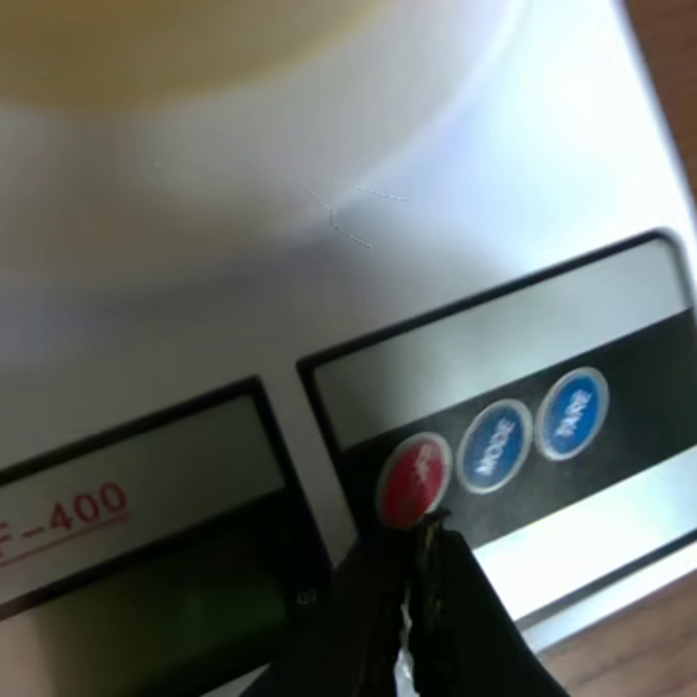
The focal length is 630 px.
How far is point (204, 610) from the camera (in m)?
0.09
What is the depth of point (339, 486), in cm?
9.5
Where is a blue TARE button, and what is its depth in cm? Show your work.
Position in the image: (570, 413)
Endpoints: (547, 458), (597, 370)
Apparent size = sqrt((597 - 547)^2 + (458 - 370)^2) = 101 px
True size ≈ 1.7 cm
Distance = focal length * true size / apparent size = 630 * 1.7 / 101 = 10.6 cm
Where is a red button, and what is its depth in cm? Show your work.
Position in the image: (415, 477)
Endpoints: (395, 528), (432, 434)
Apparent size = sqrt((432 - 395)^2 + (528 - 434)^2) = 101 px
True size ≈ 1.6 cm
Distance = focal length * true size / apparent size = 630 * 1.6 / 101 = 10.0 cm
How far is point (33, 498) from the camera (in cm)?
8.4
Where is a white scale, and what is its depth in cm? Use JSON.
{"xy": [500, 308], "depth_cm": 10.0}
